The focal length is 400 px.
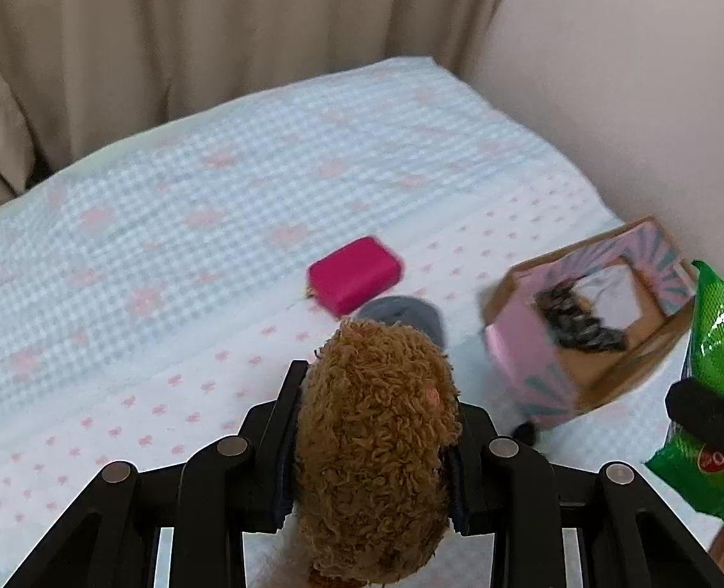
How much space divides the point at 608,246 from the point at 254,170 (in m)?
0.545

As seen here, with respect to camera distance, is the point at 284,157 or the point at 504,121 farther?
the point at 504,121

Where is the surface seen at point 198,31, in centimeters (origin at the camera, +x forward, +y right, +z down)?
(55.2, -29.7, -47.0)

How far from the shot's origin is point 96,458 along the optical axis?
34.1 centimetres

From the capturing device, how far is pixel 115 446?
355mm

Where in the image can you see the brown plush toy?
(378, 451)

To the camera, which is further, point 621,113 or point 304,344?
point 621,113

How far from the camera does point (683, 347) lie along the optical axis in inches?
20.61

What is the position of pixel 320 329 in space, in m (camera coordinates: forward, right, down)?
(0.465, -0.049, 0.042)

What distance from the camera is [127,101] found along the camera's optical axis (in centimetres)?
57.2

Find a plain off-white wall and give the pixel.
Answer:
(688, 40)

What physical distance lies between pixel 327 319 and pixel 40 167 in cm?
68.1

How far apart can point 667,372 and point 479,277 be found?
37.1 centimetres

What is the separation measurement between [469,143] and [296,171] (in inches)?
13.23

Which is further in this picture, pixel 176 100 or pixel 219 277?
pixel 176 100

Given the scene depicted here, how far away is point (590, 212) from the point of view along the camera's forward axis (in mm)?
638

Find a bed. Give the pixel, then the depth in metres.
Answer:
(126, 239), 0.489 metres

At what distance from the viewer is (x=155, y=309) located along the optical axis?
1.473ft

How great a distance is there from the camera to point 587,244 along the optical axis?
0.469 metres

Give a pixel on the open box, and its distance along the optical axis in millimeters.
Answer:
(586, 323), 492 millimeters

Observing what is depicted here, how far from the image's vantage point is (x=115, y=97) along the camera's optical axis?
21.41 inches
